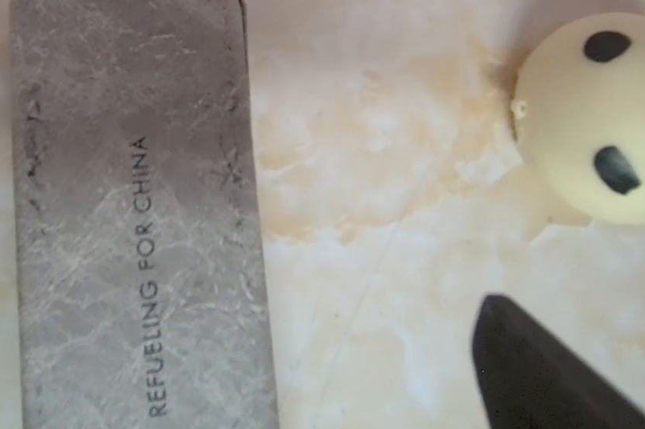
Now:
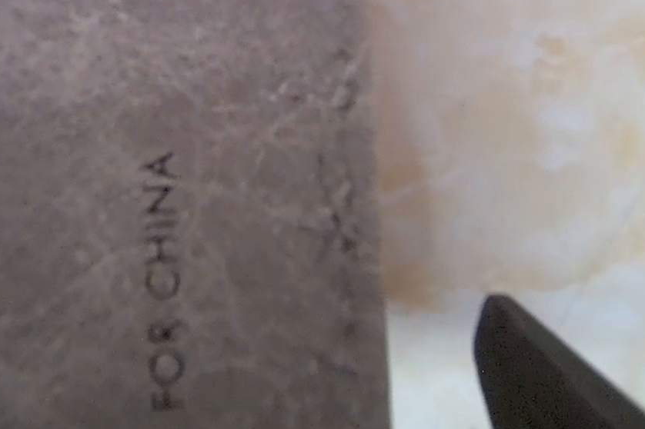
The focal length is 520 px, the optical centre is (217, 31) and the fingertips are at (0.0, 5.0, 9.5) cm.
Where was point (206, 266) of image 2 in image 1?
[164, 193]
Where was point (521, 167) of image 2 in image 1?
[357, 151]
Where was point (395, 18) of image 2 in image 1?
[276, 64]
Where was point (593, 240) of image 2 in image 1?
[404, 193]
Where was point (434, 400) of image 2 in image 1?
[311, 298]
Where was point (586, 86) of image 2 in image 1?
[393, 99]
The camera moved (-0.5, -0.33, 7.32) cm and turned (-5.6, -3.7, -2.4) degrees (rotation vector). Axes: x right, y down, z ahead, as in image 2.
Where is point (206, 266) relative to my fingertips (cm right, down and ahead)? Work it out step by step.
In image 1: (164, 193)
Lens distortion: small
Without the rotation = (164, 193) rotated by (5.6, 3.7, 2.4) degrees = (193, 137)
Disparity in y = 137 - 266 = -129 px
Pixels from centre = 137 - 31 = 106 px
Depth = (focal length × move down - pixels from centre × move ahead) / disparity = (520 × (-0.33) - 106 × 7.32) / (-129) = (-171.6 - 775.92) / (-129) = -947.52 / (-129) = 7.3 cm
Right of the camera ≈ -0.2 cm
Down from the camera ≈ 3.1 cm
From the fingertips = (right, down, depth) - fingertips = (-0.2, 3.1, 7.3) - (0.0, 5.0, 9.5) = (-0.2, -1.9, -2.2) cm
Between the fingers? no
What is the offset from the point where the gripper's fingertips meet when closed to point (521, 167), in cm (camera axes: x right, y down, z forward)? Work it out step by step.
In image 1: (357, 151)
Lens distortion: small
Without the rotation = (357, 151) rotated by (5.6, 3.7, 2.4) degrees = (387, 107)
Disparity in x = 387 - 521 = -134 px
Pixels from centre = 387 - 217 = 170 px
Depth = (focal length × move right - pixels from centre × move ahead) / disparity = (520 × (-0.5) - 170 × 7.32) / (-134) = (-260 - 1244.4) / (-134) = -1504.4 / (-134) = 11.2 cm
Right of the camera = (x - centre x) × depth / focal length = (521 - 217) × 11.2 / 520 = 6.5 cm
Down from the camera = (y - centre y) × depth / focal length = (167 - 31) × 11.2 / 520 = 2.9 cm
From the fingertips = (right, down, depth) - fingertips = (6.5, 2.9, 11.2) - (0.0, 5.0, 9.5) = (6.5, -2.1, 1.7) cm
Between the fingers? no
